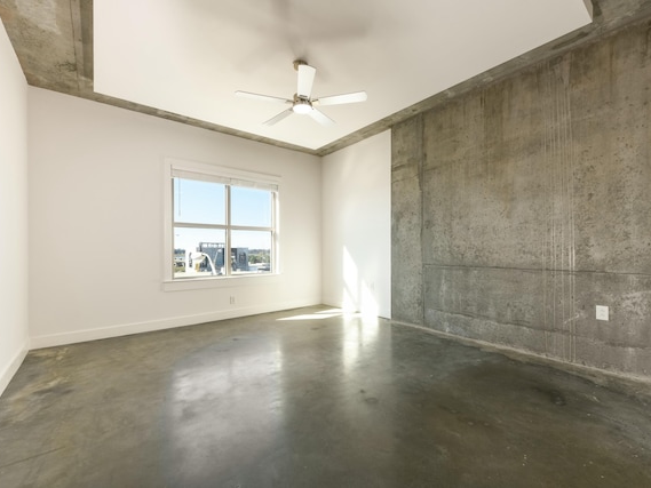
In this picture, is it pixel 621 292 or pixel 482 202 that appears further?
pixel 482 202

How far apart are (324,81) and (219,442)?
11.2 feet

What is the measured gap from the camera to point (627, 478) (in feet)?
4.83

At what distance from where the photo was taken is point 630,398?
7.36 feet

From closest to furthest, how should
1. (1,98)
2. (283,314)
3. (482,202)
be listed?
1. (1,98)
2. (482,202)
3. (283,314)

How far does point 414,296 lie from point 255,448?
322 cm

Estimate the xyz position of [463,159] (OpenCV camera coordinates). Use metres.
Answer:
(1.85, -1.13, 3.81)

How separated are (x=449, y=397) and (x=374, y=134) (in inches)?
164

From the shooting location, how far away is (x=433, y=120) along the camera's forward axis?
4147 mm

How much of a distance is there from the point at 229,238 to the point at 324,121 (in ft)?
8.93

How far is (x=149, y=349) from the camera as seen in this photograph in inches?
137

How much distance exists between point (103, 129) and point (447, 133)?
4.70m

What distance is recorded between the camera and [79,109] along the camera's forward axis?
3803 mm

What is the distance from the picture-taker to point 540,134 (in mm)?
3140

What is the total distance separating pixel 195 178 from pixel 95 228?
4.93ft

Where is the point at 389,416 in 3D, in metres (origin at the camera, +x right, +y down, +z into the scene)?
(0.46, 1.23, 2.05)

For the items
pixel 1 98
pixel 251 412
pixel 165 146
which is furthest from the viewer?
pixel 165 146

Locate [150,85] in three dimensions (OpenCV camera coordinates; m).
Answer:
(-2.00, -1.82, 3.34)

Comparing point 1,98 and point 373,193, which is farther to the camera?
point 373,193

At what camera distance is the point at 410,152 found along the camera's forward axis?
446 centimetres

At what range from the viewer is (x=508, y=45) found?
8.68 feet

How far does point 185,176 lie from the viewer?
4.59 m

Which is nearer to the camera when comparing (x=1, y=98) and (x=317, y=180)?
(x=1, y=98)
